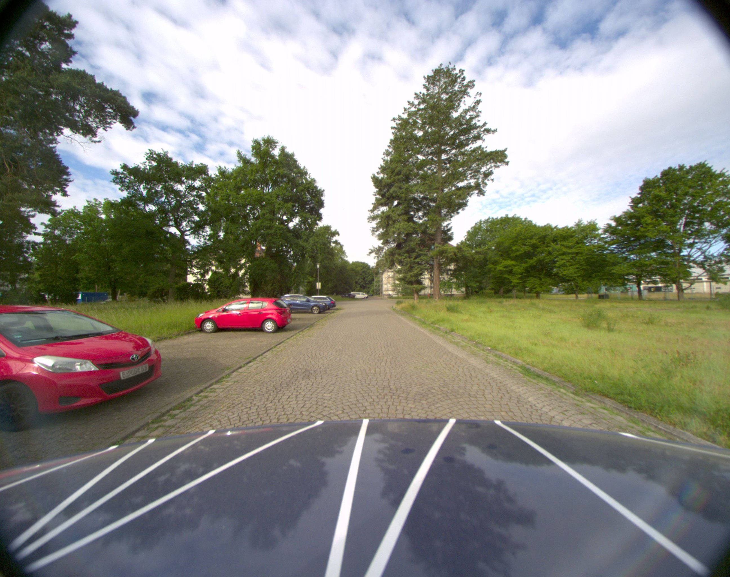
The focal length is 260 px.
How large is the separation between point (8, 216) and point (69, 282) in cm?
3096

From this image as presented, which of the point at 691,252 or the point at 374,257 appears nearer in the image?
the point at 691,252

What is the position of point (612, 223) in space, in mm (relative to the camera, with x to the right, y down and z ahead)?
(24845, -6788, 25868)

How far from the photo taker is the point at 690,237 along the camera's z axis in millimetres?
23149

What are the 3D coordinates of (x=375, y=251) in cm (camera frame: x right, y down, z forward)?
(132, -584, 3758)

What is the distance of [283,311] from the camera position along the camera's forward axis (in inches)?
439

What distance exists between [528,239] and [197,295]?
47496 mm

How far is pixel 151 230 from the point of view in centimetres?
2317

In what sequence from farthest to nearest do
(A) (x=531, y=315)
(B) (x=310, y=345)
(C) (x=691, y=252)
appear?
(C) (x=691, y=252) → (A) (x=531, y=315) → (B) (x=310, y=345)

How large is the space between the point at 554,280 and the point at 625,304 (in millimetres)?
13135

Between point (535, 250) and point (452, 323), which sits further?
point (535, 250)

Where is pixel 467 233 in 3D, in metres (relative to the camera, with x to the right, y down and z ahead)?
(23.90, -13.58, 60.80)

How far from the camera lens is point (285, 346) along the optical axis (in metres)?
8.72

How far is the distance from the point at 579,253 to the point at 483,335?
33.2m

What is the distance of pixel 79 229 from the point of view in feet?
139

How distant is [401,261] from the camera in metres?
32.6

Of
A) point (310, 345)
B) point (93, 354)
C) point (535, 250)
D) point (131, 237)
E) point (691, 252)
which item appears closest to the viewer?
point (93, 354)

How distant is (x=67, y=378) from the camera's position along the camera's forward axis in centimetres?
331

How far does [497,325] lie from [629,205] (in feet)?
81.0

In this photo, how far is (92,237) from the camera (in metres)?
38.3

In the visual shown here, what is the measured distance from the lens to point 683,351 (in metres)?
6.46

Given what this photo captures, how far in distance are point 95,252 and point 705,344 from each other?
2289 inches

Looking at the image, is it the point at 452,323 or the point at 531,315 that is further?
the point at 531,315
